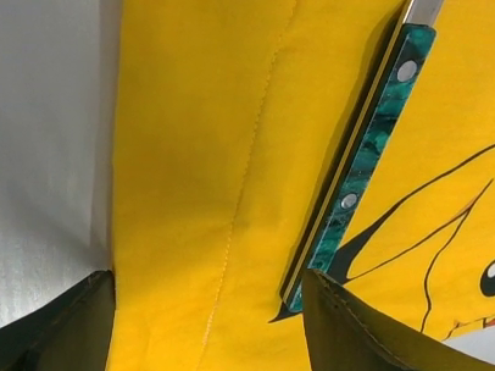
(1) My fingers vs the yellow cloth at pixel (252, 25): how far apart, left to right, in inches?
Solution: right 0.4 in
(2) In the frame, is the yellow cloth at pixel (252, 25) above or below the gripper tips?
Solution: above
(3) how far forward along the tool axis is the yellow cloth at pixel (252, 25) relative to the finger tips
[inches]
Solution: 1.2 in
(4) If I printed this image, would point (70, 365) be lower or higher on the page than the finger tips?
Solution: lower
